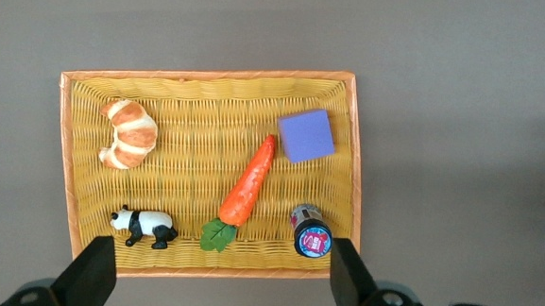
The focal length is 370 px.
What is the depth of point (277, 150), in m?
0.55
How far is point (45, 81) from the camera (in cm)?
55.0
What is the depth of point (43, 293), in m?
0.11
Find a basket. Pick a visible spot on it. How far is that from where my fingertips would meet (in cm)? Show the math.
Where the fingertips would meet: at (222, 259), depth ≈ 16.4 cm
Basket: at (214, 117), depth ≈ 54.9 cm
Ahead = object depth - fingertip depth = 54.9 - 16.4 = 38.5 cm
Right of the fingertips ≈ -3.6 cm
Down from the fingertips ≈ -6.8 cm
Distance = √(ahead² + right² + down²) = √(38.5² + (-3.6)² + (-6.8)²) = 39.3 cm
